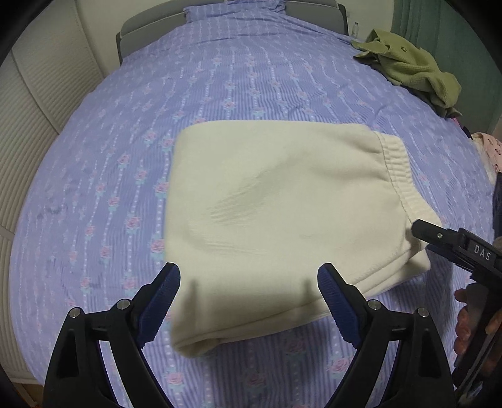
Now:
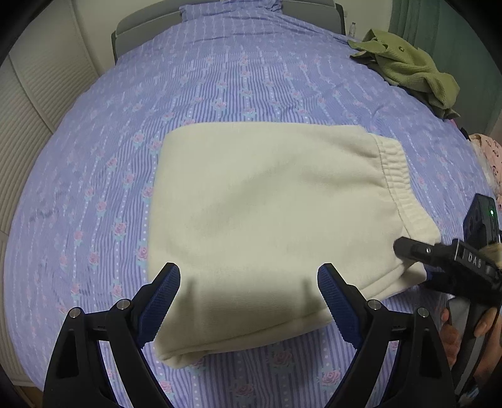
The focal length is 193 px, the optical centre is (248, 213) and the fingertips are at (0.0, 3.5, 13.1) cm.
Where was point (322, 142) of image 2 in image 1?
[328, 138]
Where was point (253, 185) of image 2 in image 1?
[265, 179]
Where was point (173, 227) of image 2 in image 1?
[189, 218]
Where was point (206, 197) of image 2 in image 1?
[220, 190]
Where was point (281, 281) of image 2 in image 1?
[290, 270]
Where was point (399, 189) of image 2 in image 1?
[402, 183]
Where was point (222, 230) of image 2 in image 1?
[236, 222]
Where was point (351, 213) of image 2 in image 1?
[356, 205]
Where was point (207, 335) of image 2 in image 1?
[216, 325]
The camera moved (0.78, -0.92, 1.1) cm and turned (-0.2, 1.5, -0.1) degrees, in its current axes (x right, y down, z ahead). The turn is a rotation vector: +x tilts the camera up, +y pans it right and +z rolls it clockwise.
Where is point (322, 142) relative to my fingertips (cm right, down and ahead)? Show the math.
Same point in image 1: (328, 138)
Lens distortion: too large to triangulate
Estimated depth ≈ 19.8 cm
Right of the camera ≈ 8.3 cm
Down from the camera ≈ -8.1 cm
From the fingertips = (right, down, depth) - fingertips = (8.3, -8.1, 19.8) - (0.0, 3.5, 13.1) = (8.3, -11.6, 6.7) cm
Between the fingers? no
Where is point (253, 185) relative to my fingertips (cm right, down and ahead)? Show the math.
Same point in image 1: (265, 179)
Lens distortion: small
Corrected for the turn = (265, 179) rotated by (0.2, -1.5, 0.1) degrees = (260, 178)
Shift in x = 260 - 253 = 7 px, too small to triangulate
Estimated depth ≈ 18.5 cm
Right of the camera = (x - centre x) * depth / focal length = (253 - 248) * 18.5 / 193 = 0.5 cm
Down from the camera = (y - centre y) * depth / focal length = (185 - 213) * 18.5 / 193 = -2.7 cm
From the fingertips = (right, down, depth) - fingertips = (0.5, -2.7, 18.5) - (0.0, 3.5, 13.1) = (0.5, -6.2, 5.4) cm
Between the fingers? no
